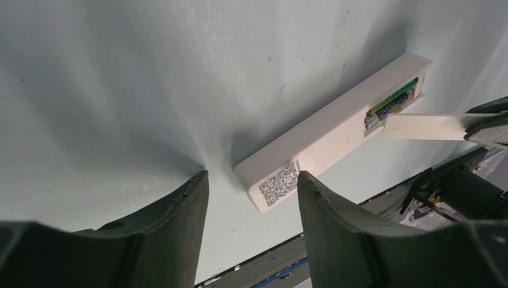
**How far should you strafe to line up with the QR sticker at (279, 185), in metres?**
right by 0.016 metres

